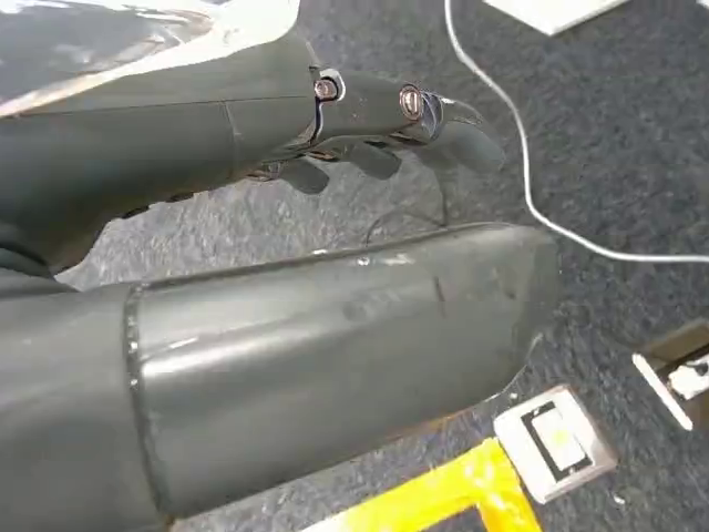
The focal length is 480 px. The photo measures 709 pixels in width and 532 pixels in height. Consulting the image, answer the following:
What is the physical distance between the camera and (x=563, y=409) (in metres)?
0.526

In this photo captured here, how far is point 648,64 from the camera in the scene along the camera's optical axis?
0.736 metres

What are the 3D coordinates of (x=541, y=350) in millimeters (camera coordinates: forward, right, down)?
(564, 228, 103)

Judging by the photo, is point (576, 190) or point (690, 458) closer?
point (690, 458)

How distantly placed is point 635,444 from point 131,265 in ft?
2.440

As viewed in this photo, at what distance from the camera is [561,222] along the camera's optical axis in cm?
63.9

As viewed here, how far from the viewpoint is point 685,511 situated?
0.449 metres

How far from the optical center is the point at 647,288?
0.562 m

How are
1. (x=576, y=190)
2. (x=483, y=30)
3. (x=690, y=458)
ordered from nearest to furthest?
(x=690, y=458) < (x=576, y=190) < (x=483, y=30)

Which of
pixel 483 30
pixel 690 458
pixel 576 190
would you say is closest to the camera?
pixel 690 458

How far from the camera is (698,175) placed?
0.617 m

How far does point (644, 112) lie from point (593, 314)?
1.144 ft

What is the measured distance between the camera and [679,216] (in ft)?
1.954

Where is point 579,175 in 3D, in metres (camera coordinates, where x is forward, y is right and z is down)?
(0.667, 0.325, -0.130)

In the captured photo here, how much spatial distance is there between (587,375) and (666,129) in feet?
1.310

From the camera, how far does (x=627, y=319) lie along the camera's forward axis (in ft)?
1.810

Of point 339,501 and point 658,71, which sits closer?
point 339,501

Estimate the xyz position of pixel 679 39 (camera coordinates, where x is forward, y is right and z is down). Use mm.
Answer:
(747, 534, -373)

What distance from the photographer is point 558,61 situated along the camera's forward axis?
786 mm

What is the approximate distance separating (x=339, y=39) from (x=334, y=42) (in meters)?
0.013

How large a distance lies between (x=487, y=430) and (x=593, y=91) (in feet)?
1.826

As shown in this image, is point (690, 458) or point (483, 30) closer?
point (690, 458)

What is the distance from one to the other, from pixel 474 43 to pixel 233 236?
1.810 ft
